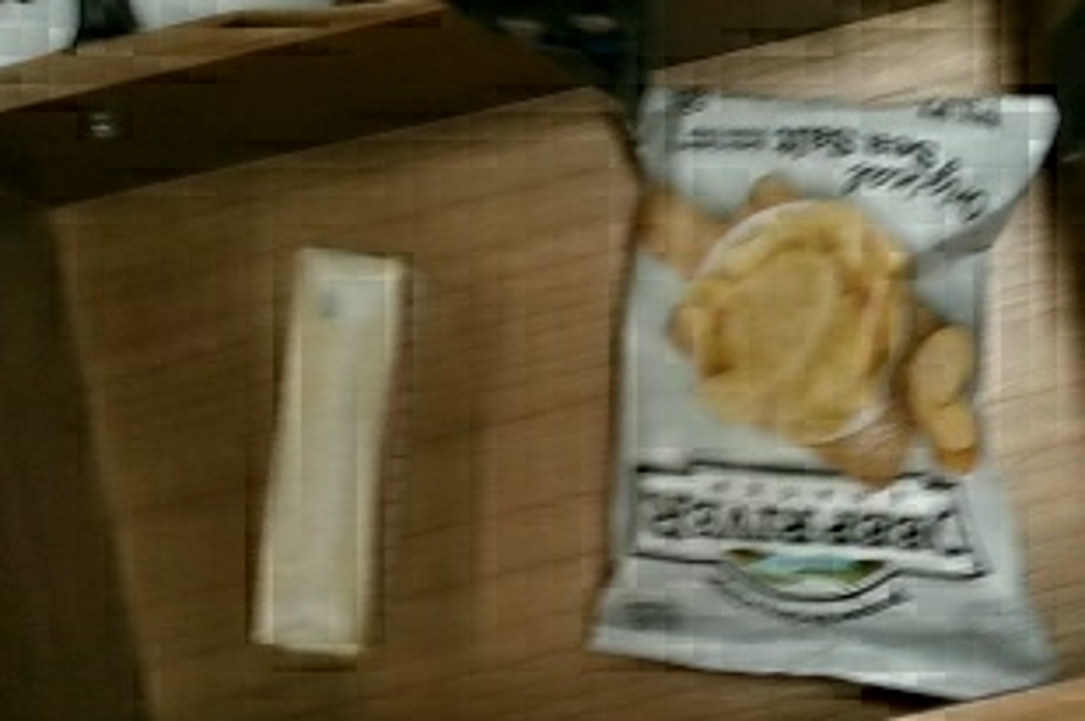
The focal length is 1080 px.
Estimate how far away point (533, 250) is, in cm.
35.5
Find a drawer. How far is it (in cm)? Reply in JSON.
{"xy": [113, 180], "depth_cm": 35.1}
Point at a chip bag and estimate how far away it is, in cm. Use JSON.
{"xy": [817, 544], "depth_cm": 30.4}
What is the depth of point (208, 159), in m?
0.350
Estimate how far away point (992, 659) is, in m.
0.304
